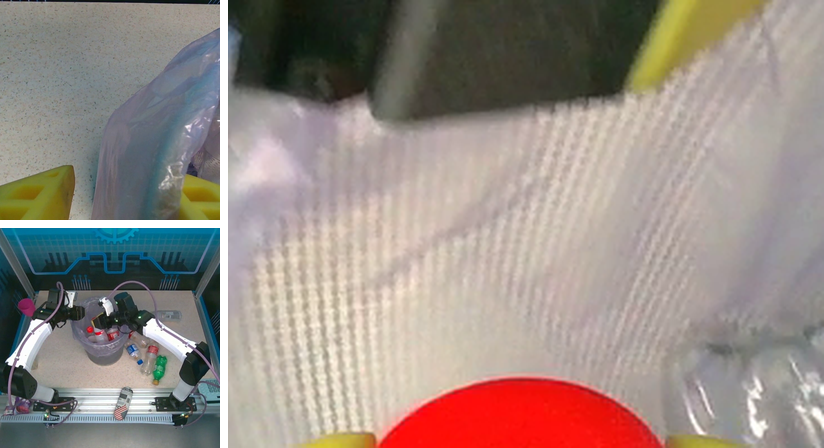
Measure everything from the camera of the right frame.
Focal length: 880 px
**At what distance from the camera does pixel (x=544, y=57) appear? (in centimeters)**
roughly 12.0 cm

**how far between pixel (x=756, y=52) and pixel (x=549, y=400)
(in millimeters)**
roughly 96 mm

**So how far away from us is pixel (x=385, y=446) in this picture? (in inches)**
roughly 3.4 in

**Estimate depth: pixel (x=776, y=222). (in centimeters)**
roughly 19.9 cm

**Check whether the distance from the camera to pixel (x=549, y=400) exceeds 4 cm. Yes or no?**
yes

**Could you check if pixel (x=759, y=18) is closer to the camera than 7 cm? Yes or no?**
no

